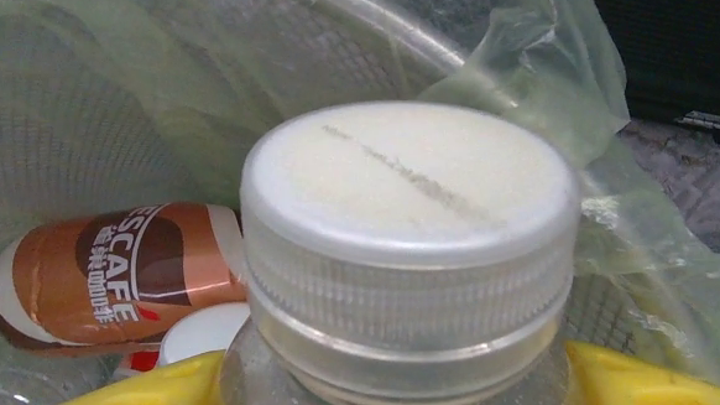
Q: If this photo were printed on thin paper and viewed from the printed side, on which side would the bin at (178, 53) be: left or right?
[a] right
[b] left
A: b
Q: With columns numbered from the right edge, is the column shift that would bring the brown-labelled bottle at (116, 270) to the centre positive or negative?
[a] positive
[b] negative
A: b
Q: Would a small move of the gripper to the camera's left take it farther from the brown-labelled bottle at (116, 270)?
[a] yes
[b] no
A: b
